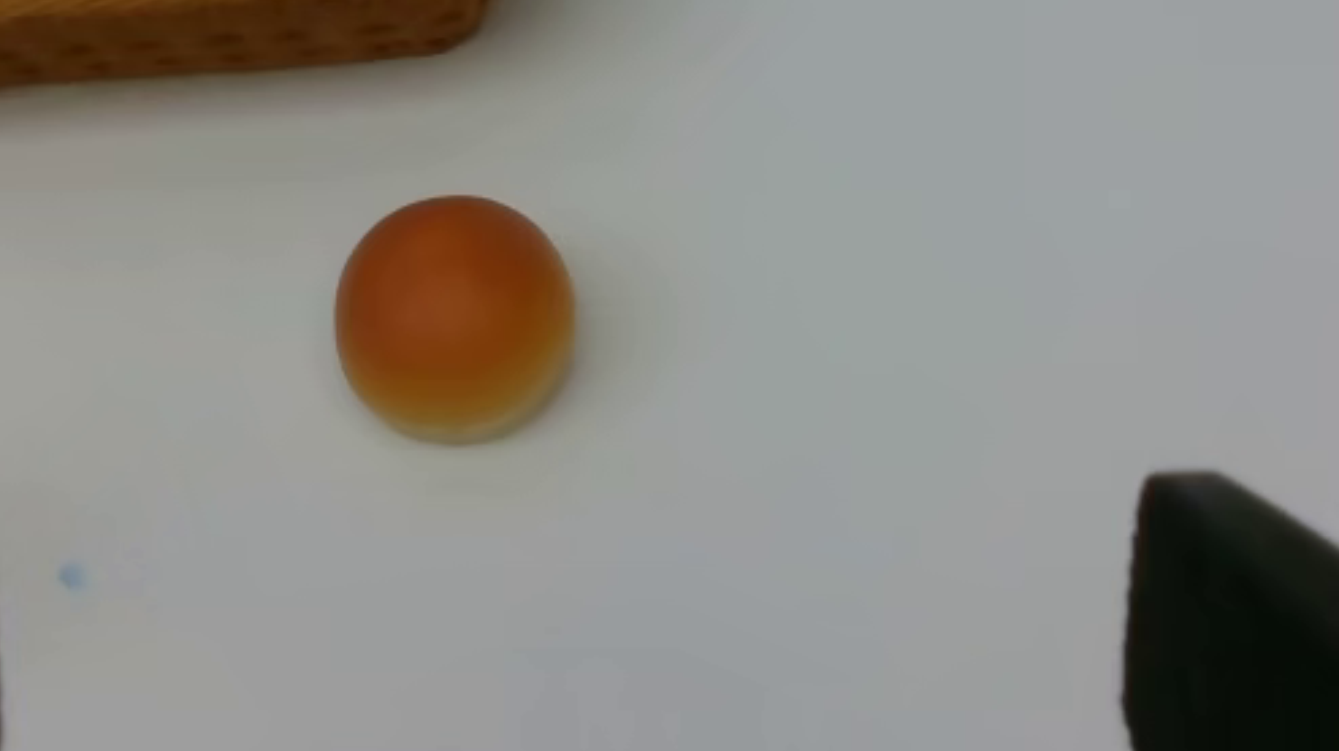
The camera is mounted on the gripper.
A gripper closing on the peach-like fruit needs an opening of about 2.5 inches.
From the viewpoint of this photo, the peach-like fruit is 16.4 inches away.
